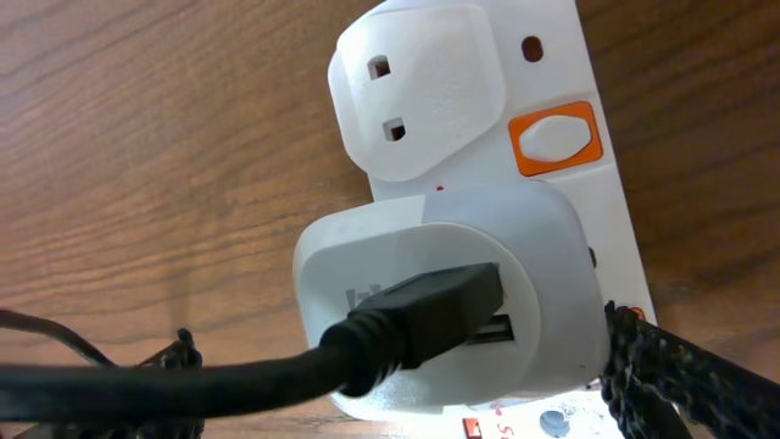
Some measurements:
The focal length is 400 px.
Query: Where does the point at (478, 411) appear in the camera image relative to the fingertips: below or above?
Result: below
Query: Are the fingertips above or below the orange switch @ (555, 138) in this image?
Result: below
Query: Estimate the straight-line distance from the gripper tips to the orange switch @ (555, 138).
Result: 7.0 centimeters
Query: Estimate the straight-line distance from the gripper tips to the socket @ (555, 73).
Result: 8.3 centimeters
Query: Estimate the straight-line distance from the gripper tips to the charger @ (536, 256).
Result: 4.5 centimeters
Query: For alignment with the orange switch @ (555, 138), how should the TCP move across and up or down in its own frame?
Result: right by 4.3 centimeters, up by 4.8 centimeters
